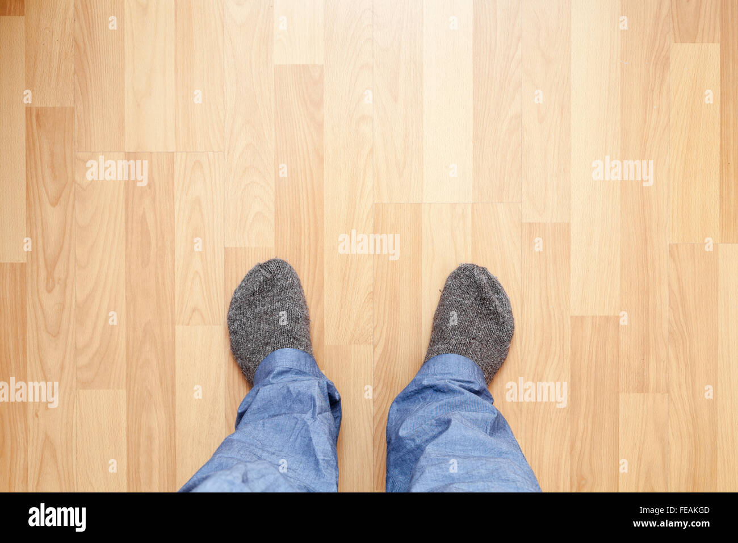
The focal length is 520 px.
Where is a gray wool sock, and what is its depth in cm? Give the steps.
Pixel: (268, 314)
Edges: (248, 381), (282, 260)
Span in pixels = √((282 - 248)² + (381 - 260)²) = 126 px
Actual span ≈ 16.0 cm
Depth = focal length · actual span / span in pixels = 520 · 16.0 / 126 = 66.0 cm
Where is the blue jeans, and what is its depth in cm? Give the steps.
Pixel: (416, 434)
Edges: (230, 434), (511, 434)
Span in pixels = 511 - 230 = 281 px
Actual span ≈ 31.0 cm
Depth = focal length · actual span / span in pixels = 520 · 31.0 / 281 = 57.4 cm
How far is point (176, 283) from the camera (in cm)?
66.6
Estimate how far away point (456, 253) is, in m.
0.67
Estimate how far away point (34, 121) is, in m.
0.66
